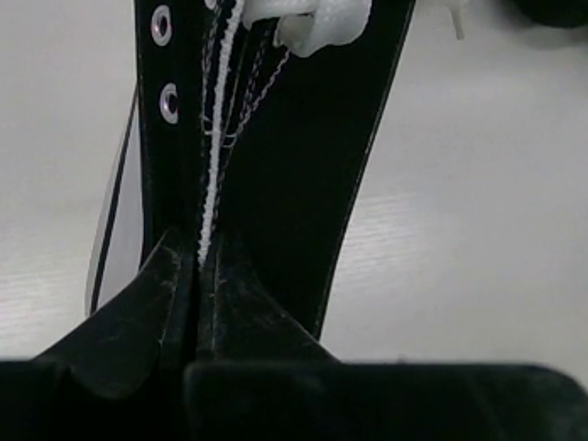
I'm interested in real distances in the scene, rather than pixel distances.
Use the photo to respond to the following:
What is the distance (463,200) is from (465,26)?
116mm

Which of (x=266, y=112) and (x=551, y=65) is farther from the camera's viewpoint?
(x=551, y=65)

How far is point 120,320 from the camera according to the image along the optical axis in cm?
9.1

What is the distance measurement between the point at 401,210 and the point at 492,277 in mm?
68

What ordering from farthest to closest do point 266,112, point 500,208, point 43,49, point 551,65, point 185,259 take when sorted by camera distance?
point 551,65, point 500,208, point 43,49, point 266,112, point 185,259

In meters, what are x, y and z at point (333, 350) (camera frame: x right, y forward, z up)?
(0.021, 0.371, -0.070)

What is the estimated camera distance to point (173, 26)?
13.2 cm

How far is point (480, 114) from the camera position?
0.424m

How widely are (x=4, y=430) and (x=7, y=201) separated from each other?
0.328 metres

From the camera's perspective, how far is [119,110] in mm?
356

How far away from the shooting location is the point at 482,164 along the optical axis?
41.8 cm

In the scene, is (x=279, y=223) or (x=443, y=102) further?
(x=443, y=102)

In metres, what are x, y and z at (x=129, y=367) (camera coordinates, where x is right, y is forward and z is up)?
(-0.018, 0.074, -0.016)

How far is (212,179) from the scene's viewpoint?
136 mm

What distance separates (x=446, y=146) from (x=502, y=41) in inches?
3.45

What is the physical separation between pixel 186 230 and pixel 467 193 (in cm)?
30.2

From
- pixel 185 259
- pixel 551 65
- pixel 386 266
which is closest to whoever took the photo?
pixel 185 259

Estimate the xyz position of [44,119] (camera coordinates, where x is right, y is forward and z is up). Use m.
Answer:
(-0.135, 0.343, 0.055)

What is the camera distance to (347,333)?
0.374m

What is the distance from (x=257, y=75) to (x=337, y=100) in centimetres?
2.5

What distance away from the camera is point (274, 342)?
0.084 meters

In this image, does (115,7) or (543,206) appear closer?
(115,7)

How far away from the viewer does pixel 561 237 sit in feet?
1.396
